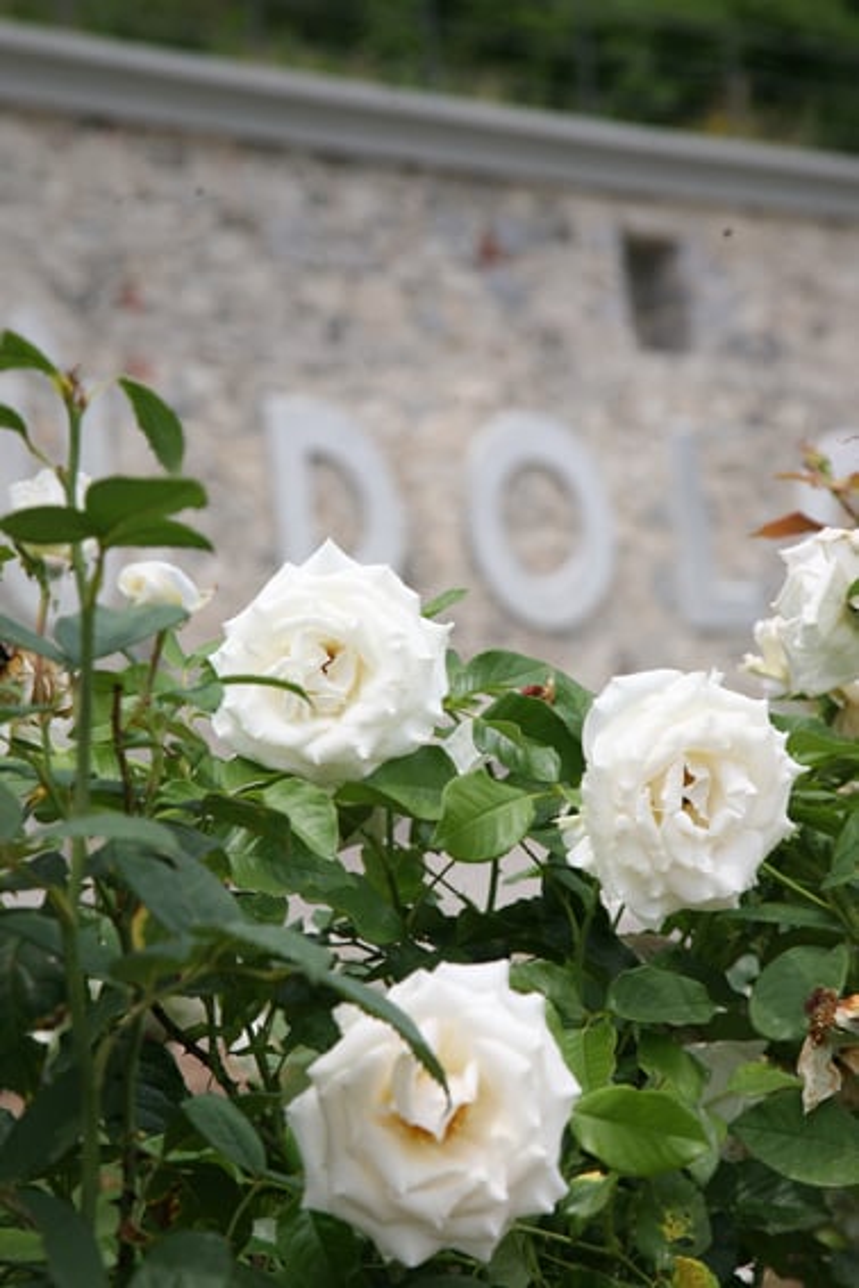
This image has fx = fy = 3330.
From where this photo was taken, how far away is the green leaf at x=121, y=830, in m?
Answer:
Roughly 1.184 m.
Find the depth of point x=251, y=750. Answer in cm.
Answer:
Approximately 148.7 cm.
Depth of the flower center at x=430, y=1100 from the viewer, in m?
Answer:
That's 1.268 m.
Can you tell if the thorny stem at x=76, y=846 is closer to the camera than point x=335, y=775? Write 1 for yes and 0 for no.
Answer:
1
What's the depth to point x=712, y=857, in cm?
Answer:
Maybe 145.1 cm.
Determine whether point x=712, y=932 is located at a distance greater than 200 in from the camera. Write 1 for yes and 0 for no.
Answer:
0
